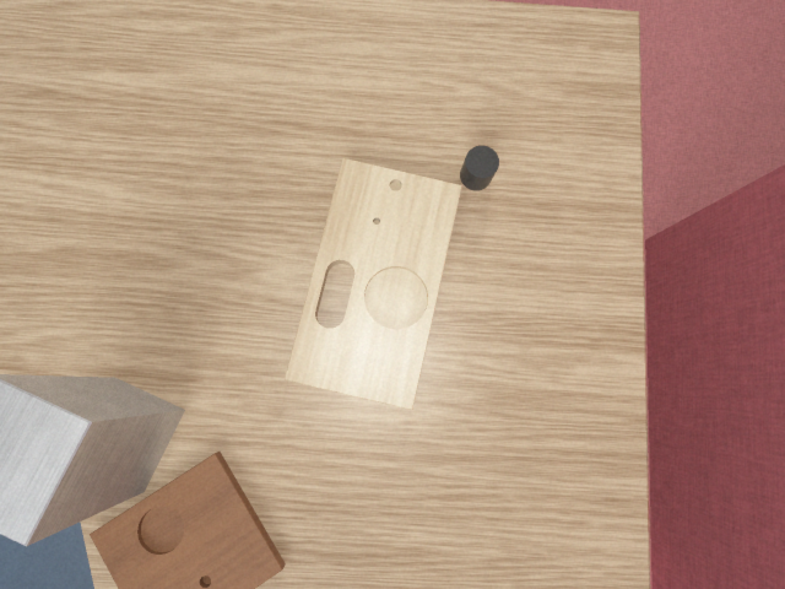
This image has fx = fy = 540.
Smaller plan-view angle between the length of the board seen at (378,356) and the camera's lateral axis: 77 degrees
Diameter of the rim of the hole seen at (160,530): 29 mm
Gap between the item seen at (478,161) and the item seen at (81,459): 248 mm
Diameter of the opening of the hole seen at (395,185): 9 mm
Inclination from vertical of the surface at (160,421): 0 degrees
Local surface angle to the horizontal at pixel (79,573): 13 degrees
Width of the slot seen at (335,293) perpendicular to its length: 20 mm
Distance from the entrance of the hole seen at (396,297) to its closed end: 6 mm
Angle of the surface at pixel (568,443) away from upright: 90 degrees
